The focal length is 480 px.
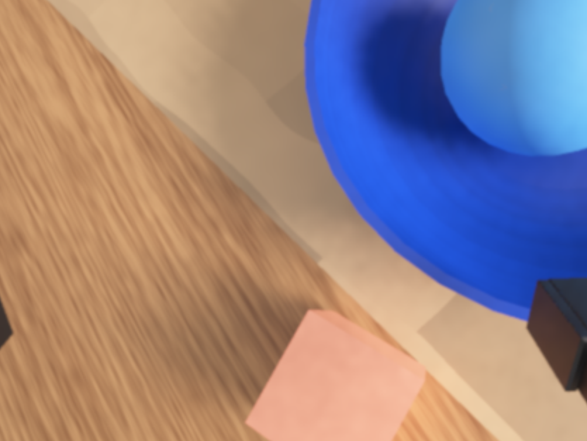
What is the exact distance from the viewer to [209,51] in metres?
0.20

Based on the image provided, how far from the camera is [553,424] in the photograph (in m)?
0.14

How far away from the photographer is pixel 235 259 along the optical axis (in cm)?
17.9

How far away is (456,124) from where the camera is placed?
0.16 m

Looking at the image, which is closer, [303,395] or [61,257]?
[303,395]

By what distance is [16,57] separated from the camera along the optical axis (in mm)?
228

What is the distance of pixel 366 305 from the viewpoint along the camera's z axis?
0.16 m

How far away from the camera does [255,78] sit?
0.627ft

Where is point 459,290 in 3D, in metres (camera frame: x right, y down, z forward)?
(0.040, 0.017, 0.114)

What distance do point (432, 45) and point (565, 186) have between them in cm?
6.4

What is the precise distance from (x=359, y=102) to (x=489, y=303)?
0.07 m

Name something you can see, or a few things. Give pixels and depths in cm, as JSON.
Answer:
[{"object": "bowl", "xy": [465, 182], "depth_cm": 15.5}, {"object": "ball", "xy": [556, 51], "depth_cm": 10.5}, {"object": "cube", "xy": [337, 400], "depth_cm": 12.5}]

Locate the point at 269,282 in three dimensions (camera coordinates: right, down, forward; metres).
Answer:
(-0.009, 0.022, 0.174)

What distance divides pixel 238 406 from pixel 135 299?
0.188 feet

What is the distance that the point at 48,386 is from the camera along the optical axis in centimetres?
19.0
